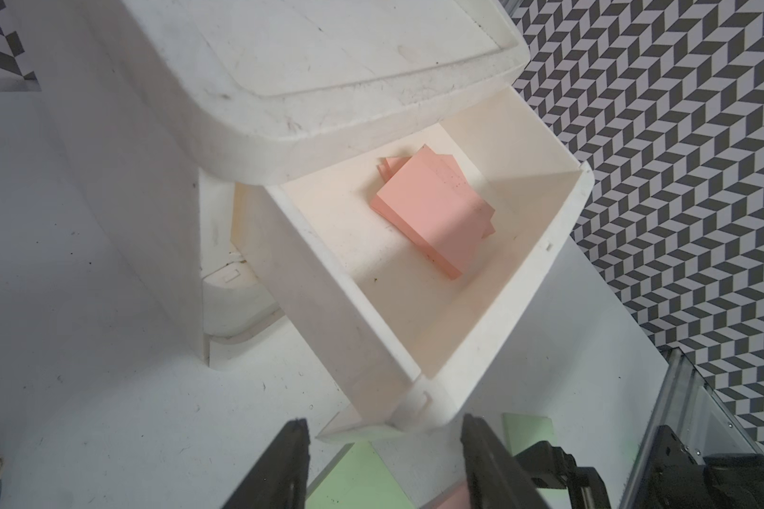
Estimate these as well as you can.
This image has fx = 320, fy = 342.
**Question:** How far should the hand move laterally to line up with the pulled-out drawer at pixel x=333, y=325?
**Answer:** 1.5 centimeters to the left

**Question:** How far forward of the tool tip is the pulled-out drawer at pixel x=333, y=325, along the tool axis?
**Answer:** 3.5 centimeters

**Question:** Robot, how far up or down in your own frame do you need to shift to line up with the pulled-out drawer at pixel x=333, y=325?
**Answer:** 0.7 centimeters up

